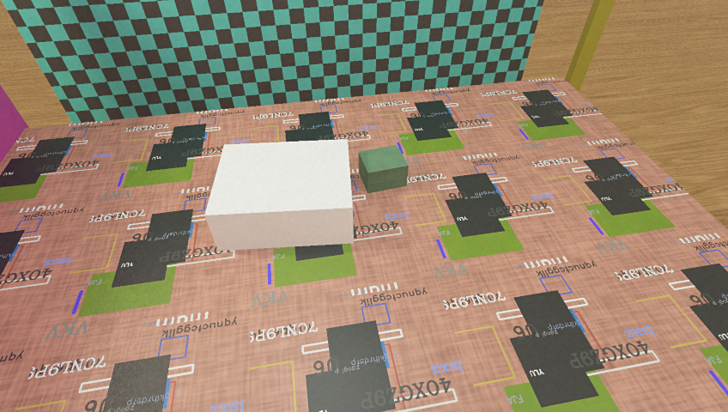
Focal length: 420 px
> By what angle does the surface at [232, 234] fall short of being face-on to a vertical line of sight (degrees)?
90 degrees
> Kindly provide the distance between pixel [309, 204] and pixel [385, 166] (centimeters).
16 cm
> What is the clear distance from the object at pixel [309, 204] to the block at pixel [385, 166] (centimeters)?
2 cm
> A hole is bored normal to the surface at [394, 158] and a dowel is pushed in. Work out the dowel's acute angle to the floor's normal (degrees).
0 degrees
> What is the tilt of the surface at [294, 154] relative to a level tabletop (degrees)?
0 degrees
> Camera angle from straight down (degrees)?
45 degrees
